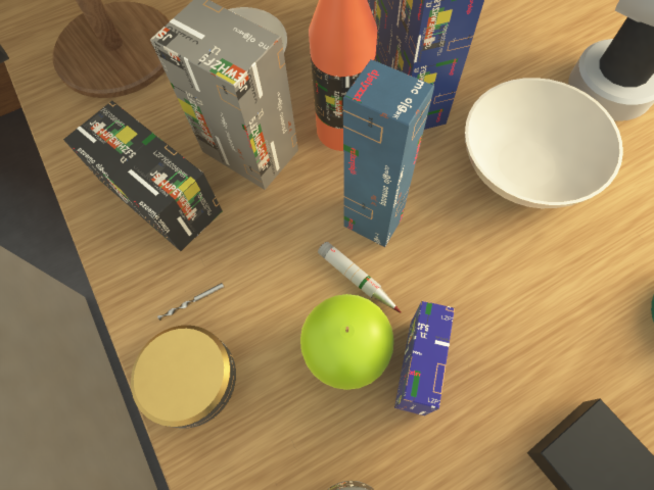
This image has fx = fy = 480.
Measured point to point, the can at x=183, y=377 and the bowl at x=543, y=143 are 43.6 centimetres apart.
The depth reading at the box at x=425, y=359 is 37.0 centimetres.
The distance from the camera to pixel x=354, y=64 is 41.8 centimetres.
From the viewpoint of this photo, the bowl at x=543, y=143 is 52.5 centimetres away.
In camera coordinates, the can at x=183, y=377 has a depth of 40.8 centimetres.
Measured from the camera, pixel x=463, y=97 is 55.9 centimetres away.
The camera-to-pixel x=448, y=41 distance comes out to 42.6 centimetres.
